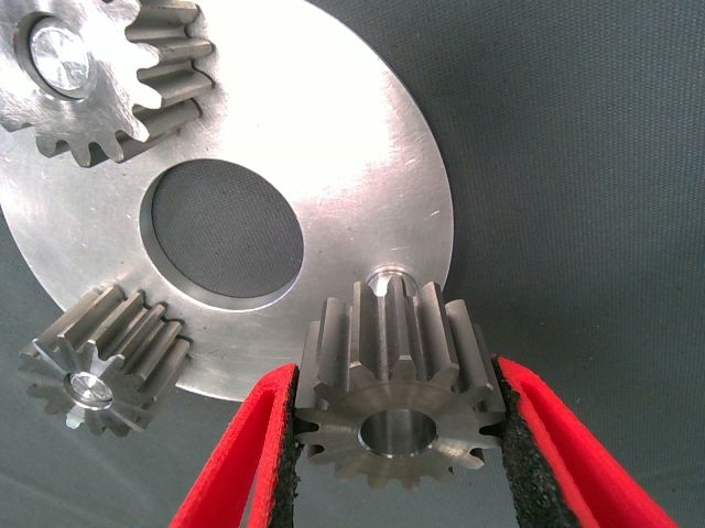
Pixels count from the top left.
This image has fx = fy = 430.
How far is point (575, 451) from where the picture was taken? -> about 6.9cm
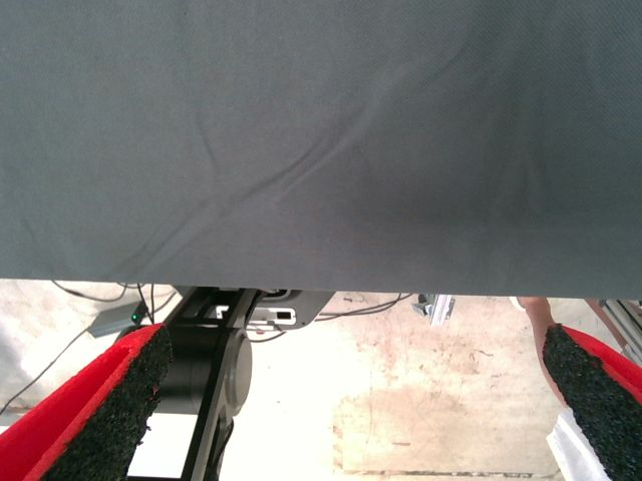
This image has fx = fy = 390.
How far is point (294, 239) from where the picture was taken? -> about 22.2cm
